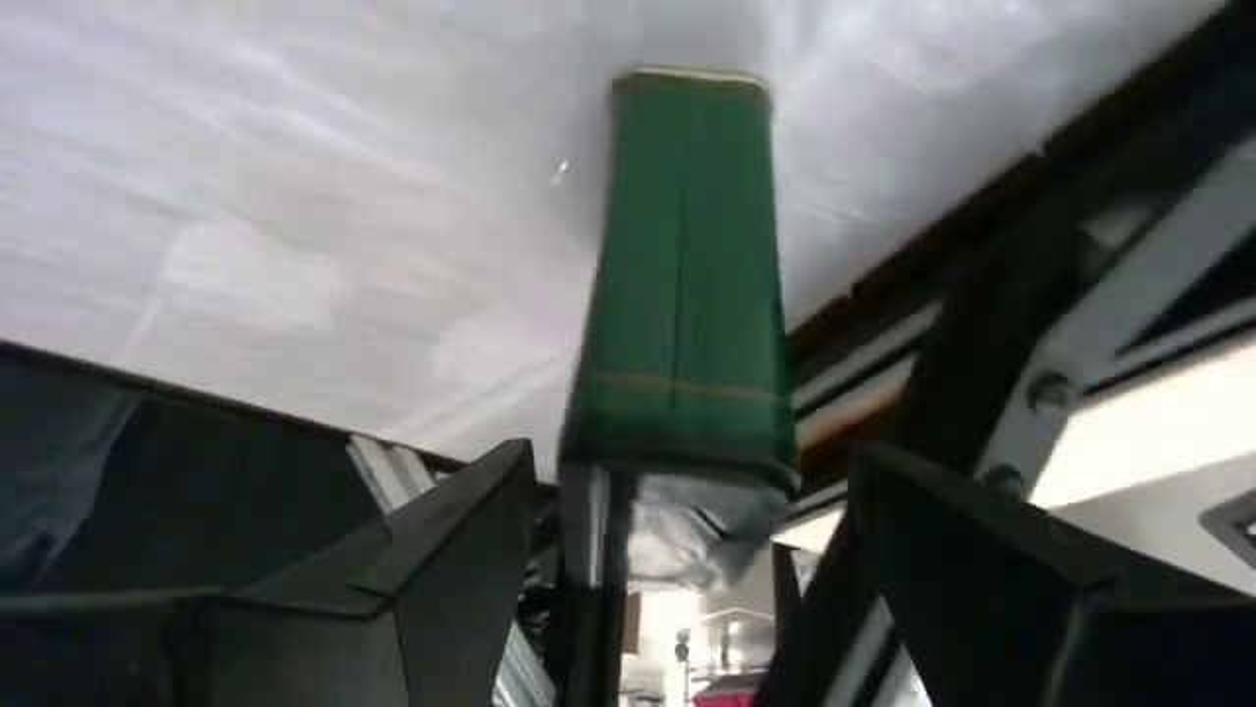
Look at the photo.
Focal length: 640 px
From the image, the width of the dark green blocky spice container is estimated at 2.9 centimetres.
In real life, the dark green blocky spice container is about 9.3 centimetres long.
The camera is separated from the dark green blocky spice container by 8.4 centimetres.
